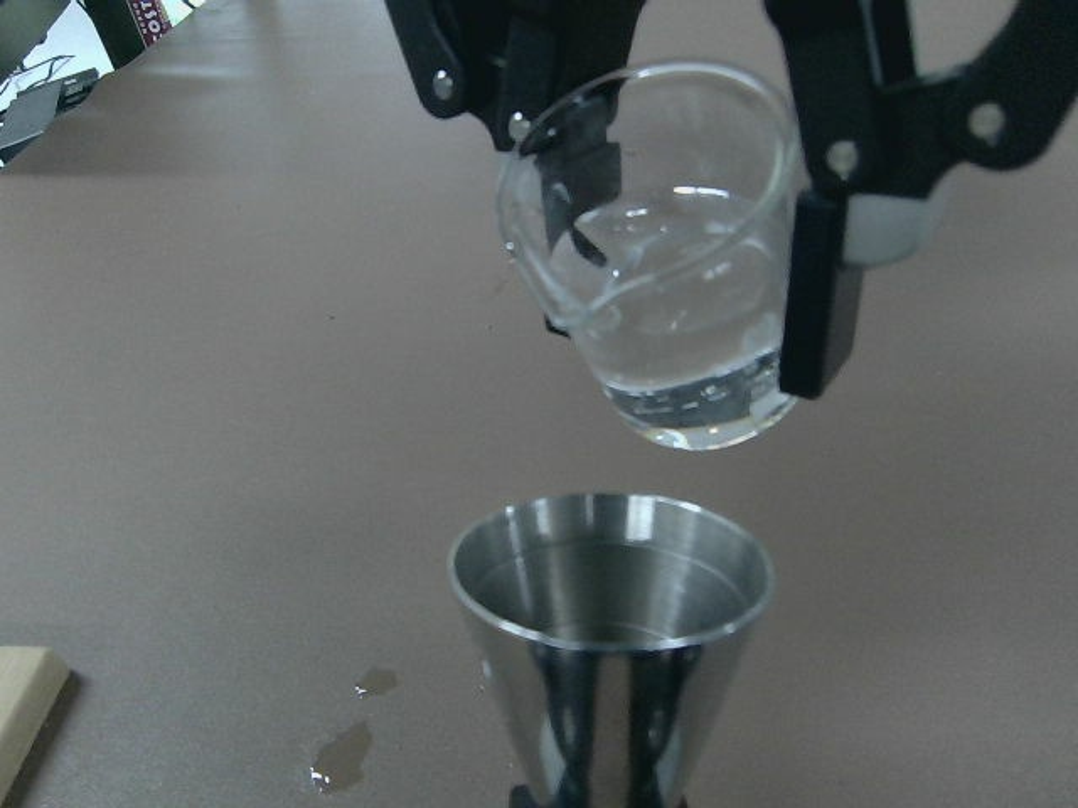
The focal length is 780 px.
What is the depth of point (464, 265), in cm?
48.9
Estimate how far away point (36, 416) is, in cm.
41.3
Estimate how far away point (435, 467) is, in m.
0.366
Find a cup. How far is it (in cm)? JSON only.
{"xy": [645, 192], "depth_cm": 13.9}
